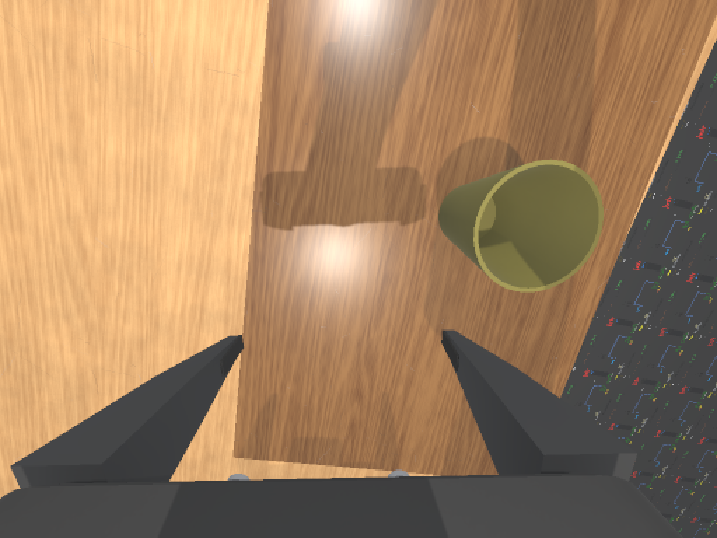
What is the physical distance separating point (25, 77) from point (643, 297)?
200.3 cm

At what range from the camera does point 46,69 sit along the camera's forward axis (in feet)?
0.810

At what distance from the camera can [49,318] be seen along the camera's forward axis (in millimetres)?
304

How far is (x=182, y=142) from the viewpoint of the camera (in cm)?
26.7

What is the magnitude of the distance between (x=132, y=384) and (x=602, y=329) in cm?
180.7

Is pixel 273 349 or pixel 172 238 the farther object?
pixel 273 349

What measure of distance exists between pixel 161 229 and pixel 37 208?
112 mm

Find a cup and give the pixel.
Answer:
[525,223]

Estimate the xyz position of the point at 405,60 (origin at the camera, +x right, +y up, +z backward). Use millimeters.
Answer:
(42, 184, -259)

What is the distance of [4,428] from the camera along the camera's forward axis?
0.336 metres

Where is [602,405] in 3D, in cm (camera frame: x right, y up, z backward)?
(128.4, -71.7, -153.7)

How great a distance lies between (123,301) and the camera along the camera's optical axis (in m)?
0.304

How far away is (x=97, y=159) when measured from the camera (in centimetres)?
26.7

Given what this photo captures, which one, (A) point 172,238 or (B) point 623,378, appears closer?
(A) point 172,238

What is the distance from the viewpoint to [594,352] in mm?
1446

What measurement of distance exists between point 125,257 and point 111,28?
0.641ft

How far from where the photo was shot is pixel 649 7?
259 mm

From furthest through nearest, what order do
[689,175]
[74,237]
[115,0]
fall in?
[689,175]
[74,237]
[115,0]
